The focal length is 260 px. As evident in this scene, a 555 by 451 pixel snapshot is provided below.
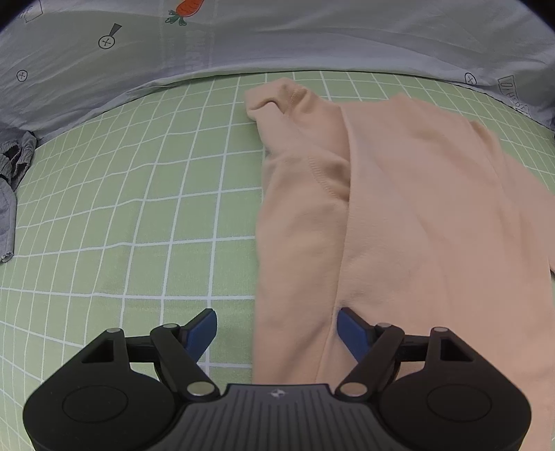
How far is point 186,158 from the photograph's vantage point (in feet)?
0.781

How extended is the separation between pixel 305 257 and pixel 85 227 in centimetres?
22.9

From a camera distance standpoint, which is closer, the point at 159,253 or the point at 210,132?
the point at 159,253

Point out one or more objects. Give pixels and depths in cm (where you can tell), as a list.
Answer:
- grey carrot-print cloth (277, 37): 27.9 cm
- green checked sheet (138, 207): 21.8 cm
- peach sweatshirt (398, 215)
- grey garment (10, 194)

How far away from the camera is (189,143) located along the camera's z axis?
248 mm

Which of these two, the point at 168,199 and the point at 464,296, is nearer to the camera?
the point at 464,296

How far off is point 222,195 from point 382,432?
20.4cm

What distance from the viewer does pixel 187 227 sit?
20.4cm

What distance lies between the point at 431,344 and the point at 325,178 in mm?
134

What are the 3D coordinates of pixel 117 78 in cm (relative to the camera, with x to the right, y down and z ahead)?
(-26.0, -28.2, 28.9)

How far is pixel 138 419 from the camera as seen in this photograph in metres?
0.044

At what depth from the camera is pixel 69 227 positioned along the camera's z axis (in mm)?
221

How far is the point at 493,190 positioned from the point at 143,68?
1.641 ft

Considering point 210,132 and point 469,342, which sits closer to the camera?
point 469,342

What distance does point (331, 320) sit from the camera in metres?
0.153

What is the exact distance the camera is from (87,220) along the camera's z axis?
0.725 ft

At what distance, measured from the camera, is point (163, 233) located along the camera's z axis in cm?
20.4

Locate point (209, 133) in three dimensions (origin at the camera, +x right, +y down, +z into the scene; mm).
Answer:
(-73, -129, 252)
